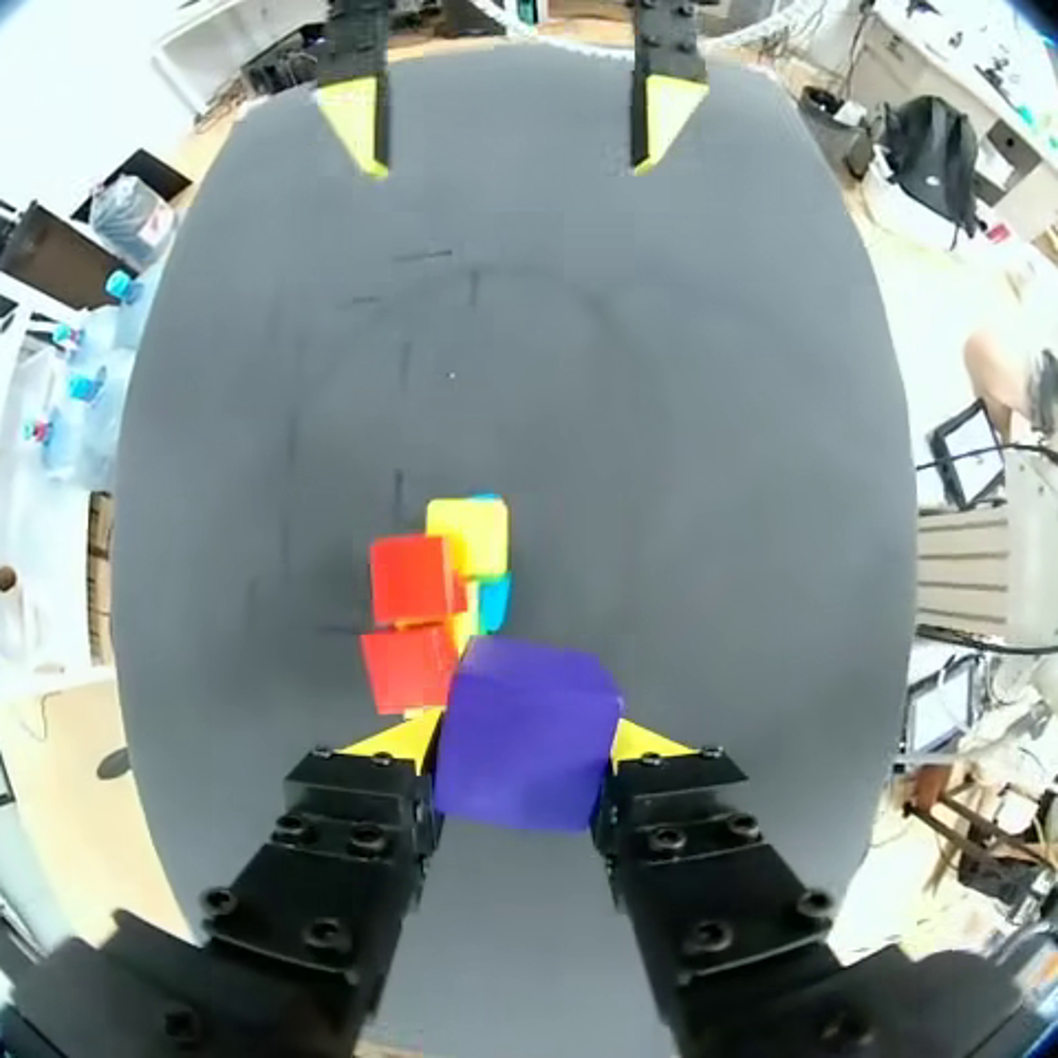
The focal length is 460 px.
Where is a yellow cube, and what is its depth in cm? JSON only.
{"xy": [472, 523], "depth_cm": 19.2}
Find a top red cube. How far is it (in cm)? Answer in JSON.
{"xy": [417, 589], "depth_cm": 16.3}
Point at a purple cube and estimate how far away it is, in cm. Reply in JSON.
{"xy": [534, 710], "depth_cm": 7.6}
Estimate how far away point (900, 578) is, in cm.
25.6
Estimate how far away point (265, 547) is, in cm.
29.3
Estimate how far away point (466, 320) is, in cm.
28.9
